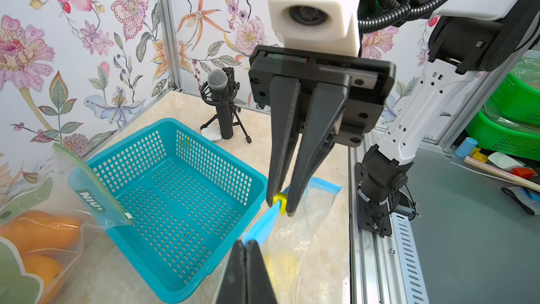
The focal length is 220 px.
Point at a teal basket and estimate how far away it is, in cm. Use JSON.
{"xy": [191, 194], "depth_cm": 54.4}
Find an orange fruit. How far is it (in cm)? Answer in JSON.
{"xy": [39, 265], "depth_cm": 33.5}
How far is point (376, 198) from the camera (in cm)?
51.8
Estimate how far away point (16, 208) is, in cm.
39.2
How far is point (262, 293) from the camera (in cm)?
6.7
